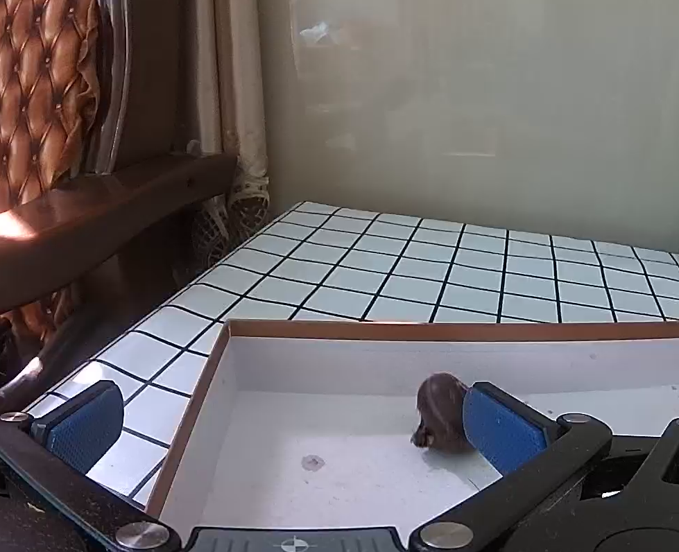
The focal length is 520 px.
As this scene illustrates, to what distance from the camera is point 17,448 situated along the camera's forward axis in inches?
2.96

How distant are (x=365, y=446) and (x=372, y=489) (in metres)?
0.028

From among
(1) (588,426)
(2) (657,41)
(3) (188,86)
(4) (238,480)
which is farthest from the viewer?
(3) (188,86)

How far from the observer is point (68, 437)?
0.315ft

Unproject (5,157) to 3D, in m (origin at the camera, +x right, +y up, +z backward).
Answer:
(-0.363, 0.129, -0.471)

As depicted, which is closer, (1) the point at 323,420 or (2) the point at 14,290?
(1) the point at 323,420

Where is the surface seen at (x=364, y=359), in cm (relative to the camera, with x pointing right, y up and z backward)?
(1.3, -4.4, -26.9)

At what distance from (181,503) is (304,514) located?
0.054 meters

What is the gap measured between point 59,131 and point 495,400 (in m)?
0.482

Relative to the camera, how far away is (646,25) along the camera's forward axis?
1.389 feet

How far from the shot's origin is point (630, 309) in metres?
0.373

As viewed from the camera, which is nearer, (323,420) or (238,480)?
(238,480)

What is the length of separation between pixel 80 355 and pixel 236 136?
11.99 inches

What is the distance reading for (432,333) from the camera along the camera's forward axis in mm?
267

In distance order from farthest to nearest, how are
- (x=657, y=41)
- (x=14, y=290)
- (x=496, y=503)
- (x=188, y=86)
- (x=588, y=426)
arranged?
(x=188, y=86) → (x=657, y=41) → (x=14, y=290) → (x=588, y=426) → (x=496, y=503)

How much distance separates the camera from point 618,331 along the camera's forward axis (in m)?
0.265

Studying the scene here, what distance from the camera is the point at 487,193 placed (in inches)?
21.98

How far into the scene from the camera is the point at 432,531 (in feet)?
0.210

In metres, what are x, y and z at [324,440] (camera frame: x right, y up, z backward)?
(-0.007, -0.081, -0.247)

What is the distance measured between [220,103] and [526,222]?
14.86 inches

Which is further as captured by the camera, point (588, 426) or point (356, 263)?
point (356, 263)

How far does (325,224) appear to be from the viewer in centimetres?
53.8
